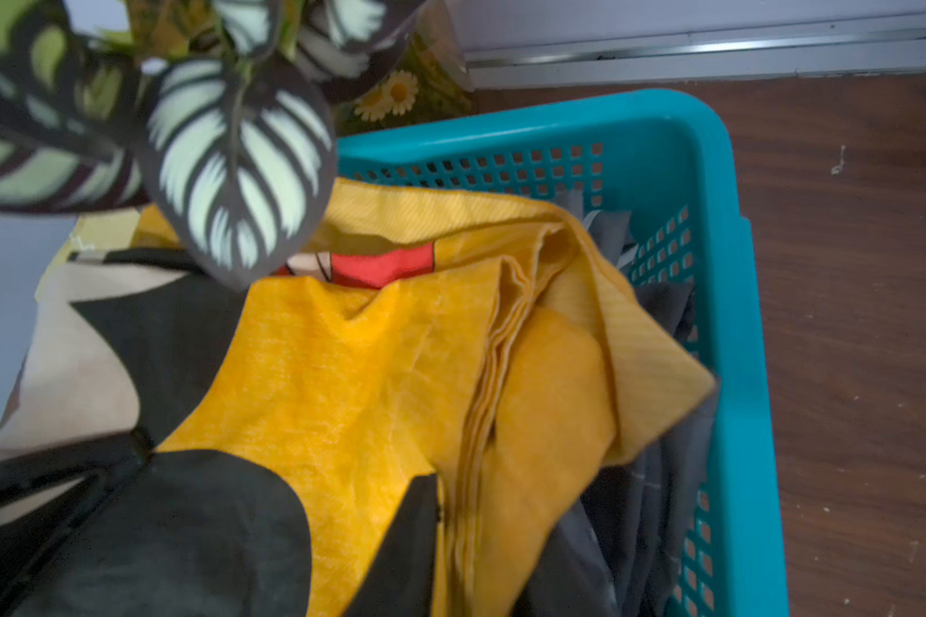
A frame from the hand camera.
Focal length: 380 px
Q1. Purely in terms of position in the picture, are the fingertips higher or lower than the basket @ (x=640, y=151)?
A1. Lower.

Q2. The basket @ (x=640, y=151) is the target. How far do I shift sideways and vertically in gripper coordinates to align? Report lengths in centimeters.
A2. 9.8 centimeters right; 5.7 centimeters up.

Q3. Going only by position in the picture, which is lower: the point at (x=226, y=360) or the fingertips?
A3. The fingertips.

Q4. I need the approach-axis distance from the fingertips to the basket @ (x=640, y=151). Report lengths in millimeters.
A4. Approximately 137 millimeters.

